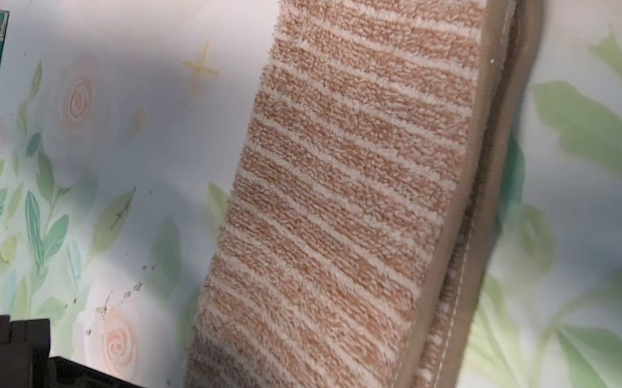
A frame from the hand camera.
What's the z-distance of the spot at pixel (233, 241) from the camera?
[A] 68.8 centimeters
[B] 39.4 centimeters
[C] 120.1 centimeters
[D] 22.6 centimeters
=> [D]
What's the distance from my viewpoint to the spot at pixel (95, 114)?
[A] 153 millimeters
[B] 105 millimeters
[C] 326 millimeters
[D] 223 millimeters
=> [C]
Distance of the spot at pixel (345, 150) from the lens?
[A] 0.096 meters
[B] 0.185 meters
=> [B]
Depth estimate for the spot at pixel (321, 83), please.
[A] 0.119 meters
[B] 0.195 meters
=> [B]
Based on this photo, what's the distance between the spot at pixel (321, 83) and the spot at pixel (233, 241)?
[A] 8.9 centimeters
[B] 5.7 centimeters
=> [A]
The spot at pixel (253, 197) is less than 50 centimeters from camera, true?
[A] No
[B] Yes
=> [B]
